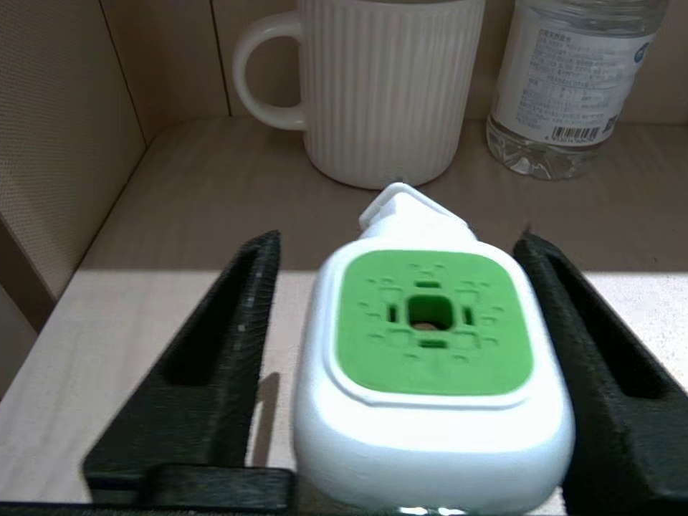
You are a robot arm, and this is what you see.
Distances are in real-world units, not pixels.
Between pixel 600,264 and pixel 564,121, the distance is 0.08 m.
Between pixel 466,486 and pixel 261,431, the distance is 0.11 m.
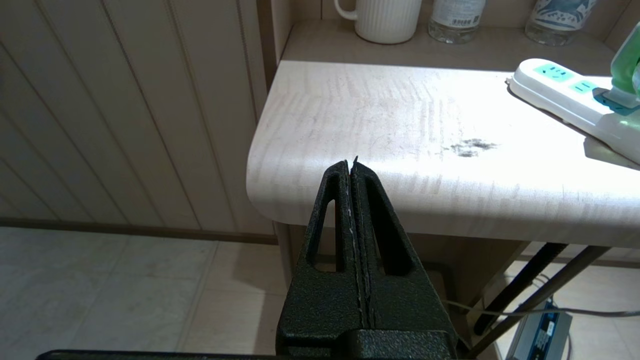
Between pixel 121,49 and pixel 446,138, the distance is 0.68 m.
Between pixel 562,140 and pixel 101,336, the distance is 1.24 m.
